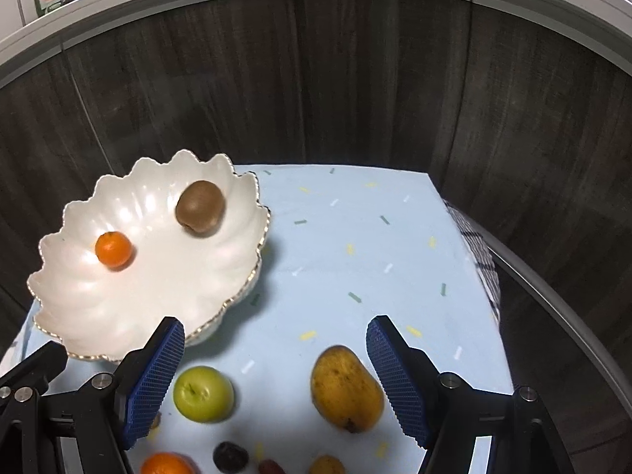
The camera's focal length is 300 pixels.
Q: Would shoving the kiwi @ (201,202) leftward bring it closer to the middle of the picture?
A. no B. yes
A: A
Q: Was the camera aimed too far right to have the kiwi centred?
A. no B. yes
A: B
